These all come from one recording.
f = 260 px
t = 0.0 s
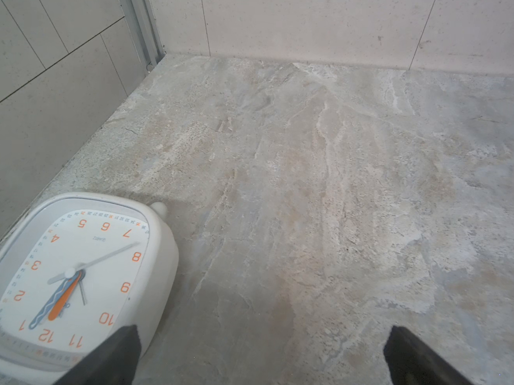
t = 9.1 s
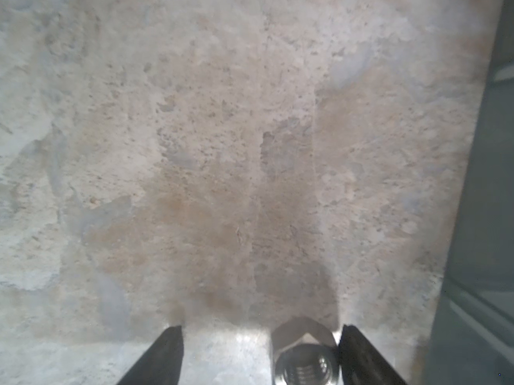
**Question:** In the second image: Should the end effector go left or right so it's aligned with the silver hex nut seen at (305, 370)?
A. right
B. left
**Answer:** A

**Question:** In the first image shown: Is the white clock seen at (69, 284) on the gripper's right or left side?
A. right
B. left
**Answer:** B

